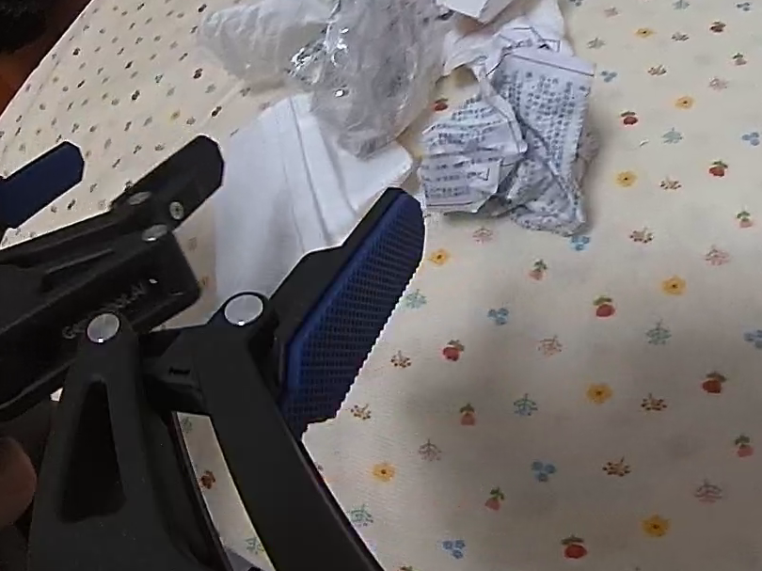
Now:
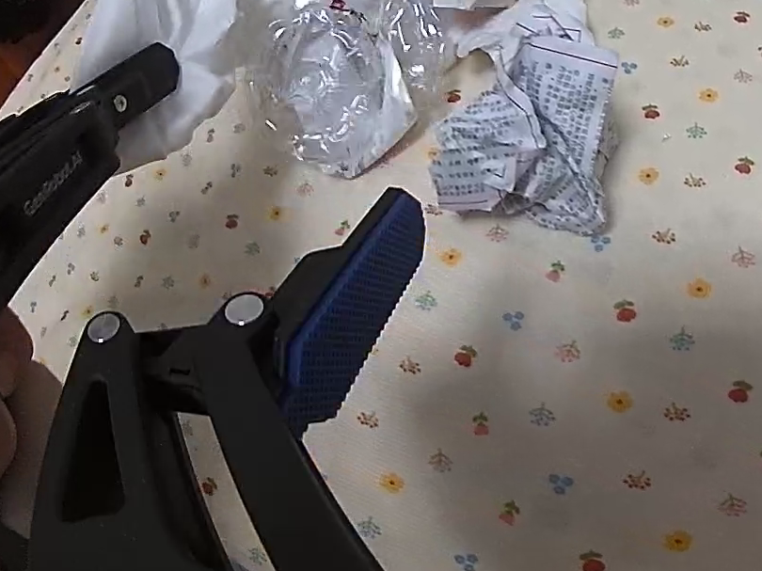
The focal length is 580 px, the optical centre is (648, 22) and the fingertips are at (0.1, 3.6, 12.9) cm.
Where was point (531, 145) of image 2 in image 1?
[513, 150]
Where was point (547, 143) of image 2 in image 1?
[528, 148]
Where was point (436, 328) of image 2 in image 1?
[426, 324]
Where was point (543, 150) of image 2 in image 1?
[524, 154]
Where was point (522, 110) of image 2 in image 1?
[504, 117]
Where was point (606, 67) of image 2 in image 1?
[583, 75]
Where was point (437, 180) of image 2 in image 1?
[426, 183]
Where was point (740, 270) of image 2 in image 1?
[714, 268]
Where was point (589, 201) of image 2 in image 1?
[569, 203]
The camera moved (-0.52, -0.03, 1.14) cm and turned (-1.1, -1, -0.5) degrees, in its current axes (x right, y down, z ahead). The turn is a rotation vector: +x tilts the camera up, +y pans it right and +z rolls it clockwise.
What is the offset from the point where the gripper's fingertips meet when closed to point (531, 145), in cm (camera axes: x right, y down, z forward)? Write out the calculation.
Match in image 1: (513, 150)
Lens distortion: small
Corrected for the turn = (513, 150) rotated by (1.1, 1, 0.5) degrees = (523, 137)
Shift in x = 523 - 531 = -8 px, too small to triangulate
Depth by eye ≈ 17.8 cm
Right of the camera ≈ -3.7 cm
Down from the camera ≈ 3.9 cm
Offset = (right, down, depth) - fingertips = (-3.7, 3.9, 17.8) - (0.1, 3.6, 12.9) = (-3.8, 0.3, 4.9) cm
Between the fingers? no
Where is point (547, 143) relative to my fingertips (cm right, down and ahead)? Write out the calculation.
Match in image 1: (528, 148)
Lens distortion: small
Corrected for the turn = (528, 148) rotated by (1.1, 1, 0.5) degrees = (538, 135)
Shift in x = 538 - 547 = -9 px, too small to triangulate
Depth by eye ≈ 17.7 cm
Right of the camera ≈ -3.2 cm
Down from the camera ≈ 3.8 cm
Offset = (right, down, depth) - fingertips = (-3.2, 3.8, 17.7) - (0.1, 3.6, 12.9) = (-3.3, 0.2, 4.8) cm
Between the fingers? no
